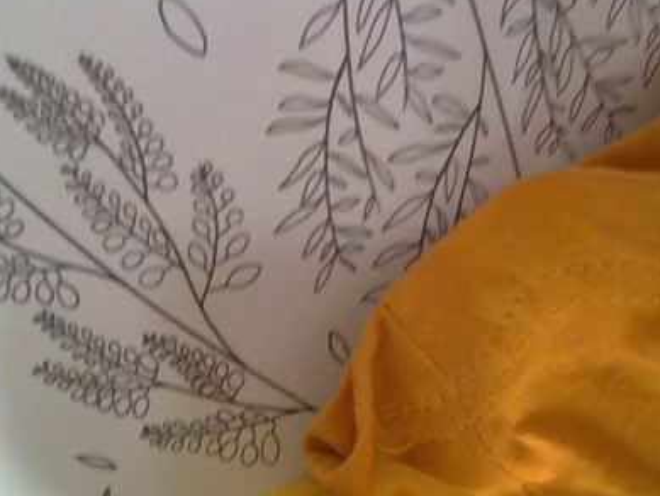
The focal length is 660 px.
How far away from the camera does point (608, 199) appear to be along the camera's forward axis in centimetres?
8.6

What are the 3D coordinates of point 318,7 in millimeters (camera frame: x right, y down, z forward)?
(-1, -30, 84)

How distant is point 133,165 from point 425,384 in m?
0.05

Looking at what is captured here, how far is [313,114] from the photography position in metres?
0.09

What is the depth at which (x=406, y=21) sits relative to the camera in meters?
0.09

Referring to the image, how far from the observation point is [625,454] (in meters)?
0.10

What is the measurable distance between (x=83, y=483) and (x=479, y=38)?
8.1cm

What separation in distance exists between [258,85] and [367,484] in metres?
0.05

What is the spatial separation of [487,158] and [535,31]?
18 mm

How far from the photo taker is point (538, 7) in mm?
90

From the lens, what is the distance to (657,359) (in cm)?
9.2

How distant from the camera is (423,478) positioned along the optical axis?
8.4 cm

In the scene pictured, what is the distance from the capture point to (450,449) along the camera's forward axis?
0.09 meters

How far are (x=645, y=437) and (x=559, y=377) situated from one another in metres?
0.02

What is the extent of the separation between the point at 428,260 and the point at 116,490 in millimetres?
53

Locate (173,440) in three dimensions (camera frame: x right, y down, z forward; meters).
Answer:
(-0.022, 0.027, 0.092)

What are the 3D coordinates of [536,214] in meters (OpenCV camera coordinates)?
(0.027, -0.004, 0.087)

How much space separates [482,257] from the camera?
87 mm
